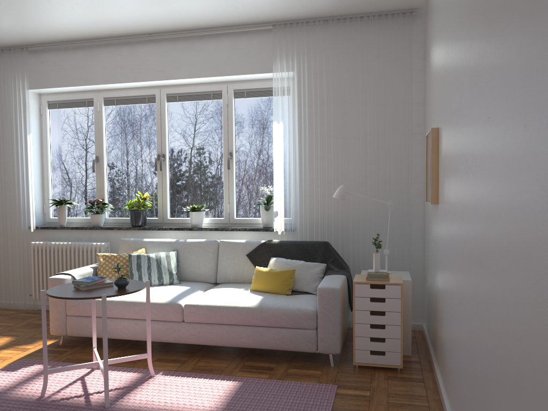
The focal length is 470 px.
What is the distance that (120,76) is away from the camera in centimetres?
498

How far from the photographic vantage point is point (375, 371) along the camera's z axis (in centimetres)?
340

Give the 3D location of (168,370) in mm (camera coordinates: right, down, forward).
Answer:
(-766, 1142, 3457)

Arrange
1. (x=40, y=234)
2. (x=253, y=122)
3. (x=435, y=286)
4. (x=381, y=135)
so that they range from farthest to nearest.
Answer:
(x=40, y=234), (x=253, y=122), (x=381, y=135), (x=435, y=286)

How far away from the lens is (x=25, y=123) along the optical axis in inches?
204

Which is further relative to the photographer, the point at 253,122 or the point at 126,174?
the point at 126,174

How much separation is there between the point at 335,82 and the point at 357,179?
36.1 inches

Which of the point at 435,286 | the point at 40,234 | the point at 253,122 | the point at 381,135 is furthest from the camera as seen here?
the point at 40,234

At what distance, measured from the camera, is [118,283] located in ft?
9.98

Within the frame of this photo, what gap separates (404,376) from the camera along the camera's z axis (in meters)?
3.30

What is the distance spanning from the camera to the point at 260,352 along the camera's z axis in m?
3.82

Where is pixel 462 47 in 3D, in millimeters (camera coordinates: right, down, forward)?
(888, -783, 2233)

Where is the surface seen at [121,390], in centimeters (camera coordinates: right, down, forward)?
(-99, 115, 308)

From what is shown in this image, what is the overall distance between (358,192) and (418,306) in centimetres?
119

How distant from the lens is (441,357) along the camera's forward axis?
3.05 m

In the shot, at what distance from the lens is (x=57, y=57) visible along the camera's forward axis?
5138 mm

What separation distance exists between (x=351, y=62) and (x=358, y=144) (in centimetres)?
76

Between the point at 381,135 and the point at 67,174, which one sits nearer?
the point at 381,135

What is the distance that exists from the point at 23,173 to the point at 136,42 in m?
1.91

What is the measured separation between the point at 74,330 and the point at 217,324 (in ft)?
4.11

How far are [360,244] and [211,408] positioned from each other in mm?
2159

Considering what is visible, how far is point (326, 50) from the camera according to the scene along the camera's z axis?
4.41 metres

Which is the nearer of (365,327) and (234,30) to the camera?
(365,327)
